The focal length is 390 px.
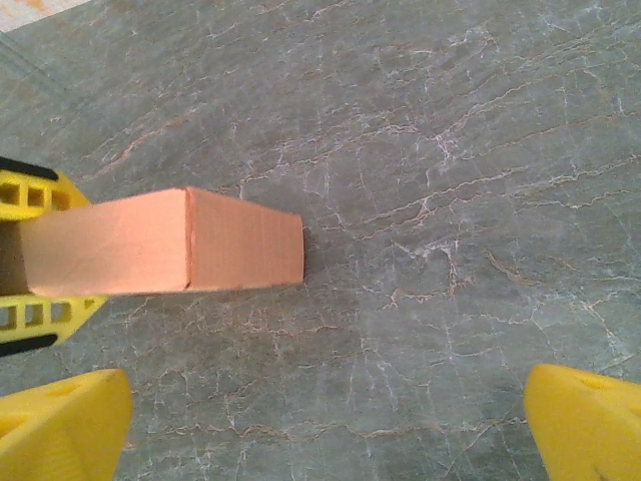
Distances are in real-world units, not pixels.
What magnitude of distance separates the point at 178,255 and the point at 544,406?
0.13 meters

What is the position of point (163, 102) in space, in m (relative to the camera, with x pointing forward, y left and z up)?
(0.384, 0.159, 0.133)

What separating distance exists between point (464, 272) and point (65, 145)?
44.1 cm

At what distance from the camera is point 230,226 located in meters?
0.17

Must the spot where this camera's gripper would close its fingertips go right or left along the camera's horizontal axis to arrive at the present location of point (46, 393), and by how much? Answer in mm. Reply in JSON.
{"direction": "left", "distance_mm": 57}

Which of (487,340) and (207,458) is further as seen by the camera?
(207,458)

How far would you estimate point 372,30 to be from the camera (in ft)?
1.00

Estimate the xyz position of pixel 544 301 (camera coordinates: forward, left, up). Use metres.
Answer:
(0.187, -0.105, -0.031)

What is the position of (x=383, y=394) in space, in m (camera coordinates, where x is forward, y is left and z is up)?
(0.200, -0.030, -0.080)

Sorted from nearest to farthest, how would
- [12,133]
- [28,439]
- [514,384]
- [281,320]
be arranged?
[28,439]
[514,384]
[281,320]
[12,133]

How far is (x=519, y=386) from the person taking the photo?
0.18 meters

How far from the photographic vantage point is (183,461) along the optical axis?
230mm

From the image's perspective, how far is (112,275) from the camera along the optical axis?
166 mm

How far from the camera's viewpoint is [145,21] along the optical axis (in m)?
0.47

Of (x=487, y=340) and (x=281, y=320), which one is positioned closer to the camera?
(x=487, y=340)

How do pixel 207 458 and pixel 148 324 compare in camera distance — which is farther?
pixel 148 324

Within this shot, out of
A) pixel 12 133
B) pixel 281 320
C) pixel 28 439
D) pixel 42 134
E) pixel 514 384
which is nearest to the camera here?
pixel 28 439

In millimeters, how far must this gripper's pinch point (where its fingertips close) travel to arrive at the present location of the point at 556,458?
52

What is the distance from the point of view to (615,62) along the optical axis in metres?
0.22

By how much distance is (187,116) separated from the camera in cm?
35.9

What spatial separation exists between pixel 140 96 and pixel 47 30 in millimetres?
334

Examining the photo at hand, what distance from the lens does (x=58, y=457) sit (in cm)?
7.0

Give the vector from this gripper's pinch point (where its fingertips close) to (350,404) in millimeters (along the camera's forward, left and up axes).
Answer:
(111, -13, -52)

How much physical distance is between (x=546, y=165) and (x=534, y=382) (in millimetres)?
156

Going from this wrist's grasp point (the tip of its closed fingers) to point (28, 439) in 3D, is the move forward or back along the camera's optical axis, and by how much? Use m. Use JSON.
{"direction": "back", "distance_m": 0.030}

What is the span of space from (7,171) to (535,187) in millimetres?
261

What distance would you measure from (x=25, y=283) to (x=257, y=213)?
0.11m
